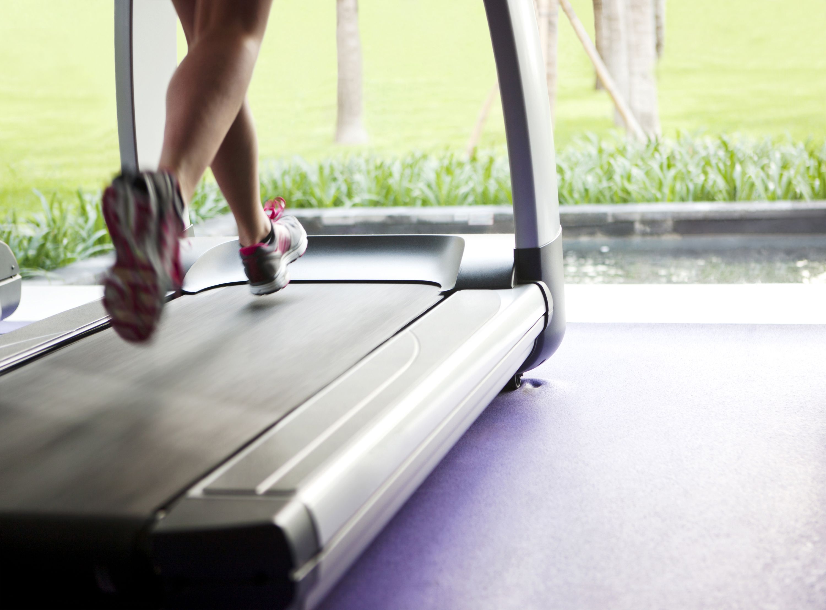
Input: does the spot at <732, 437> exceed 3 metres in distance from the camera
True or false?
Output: False.
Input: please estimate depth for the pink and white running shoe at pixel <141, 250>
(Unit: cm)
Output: I'd say 169.2 centimetres.
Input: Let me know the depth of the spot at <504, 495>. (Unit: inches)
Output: 78.5 inches.
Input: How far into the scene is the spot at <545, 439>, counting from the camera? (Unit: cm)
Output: 224.0 centimetres, roughly.
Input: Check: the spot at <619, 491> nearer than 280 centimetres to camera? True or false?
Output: True.
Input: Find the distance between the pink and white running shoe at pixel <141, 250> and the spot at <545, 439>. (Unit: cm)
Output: Roughly 93.0 centimetres in a straight line.
